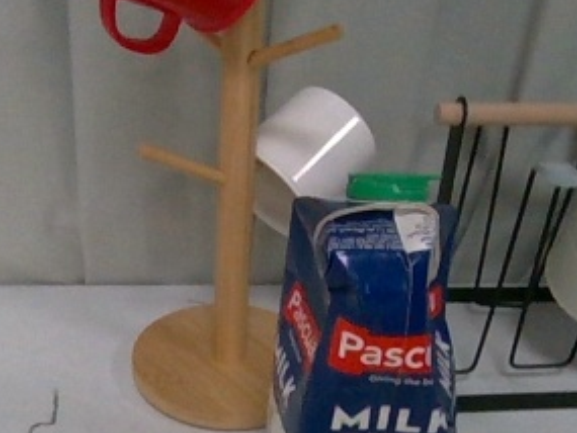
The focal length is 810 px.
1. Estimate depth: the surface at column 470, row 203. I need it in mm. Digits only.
575
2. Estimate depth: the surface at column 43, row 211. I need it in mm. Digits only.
554
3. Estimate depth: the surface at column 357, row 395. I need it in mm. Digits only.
283
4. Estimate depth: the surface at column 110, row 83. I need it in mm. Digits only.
504
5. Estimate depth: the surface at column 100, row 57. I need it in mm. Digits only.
494
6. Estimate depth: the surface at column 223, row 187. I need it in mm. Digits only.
458
